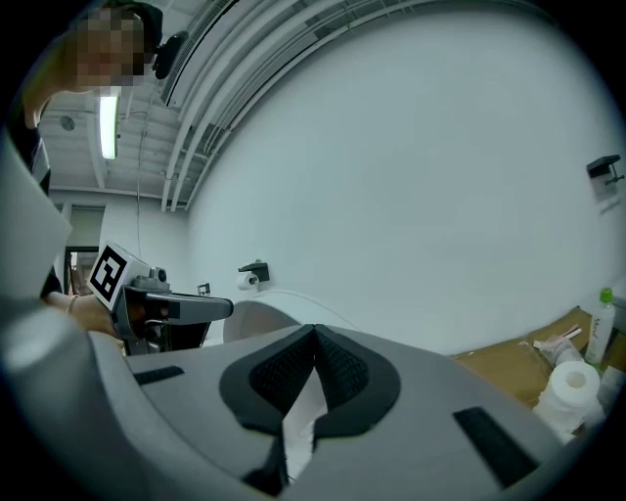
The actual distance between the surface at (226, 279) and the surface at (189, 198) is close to 2161 mm.
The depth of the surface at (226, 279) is 1103 mm.
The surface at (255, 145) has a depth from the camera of 897 mm.
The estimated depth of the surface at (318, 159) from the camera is 589 mm.
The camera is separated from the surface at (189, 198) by 2085 mm.
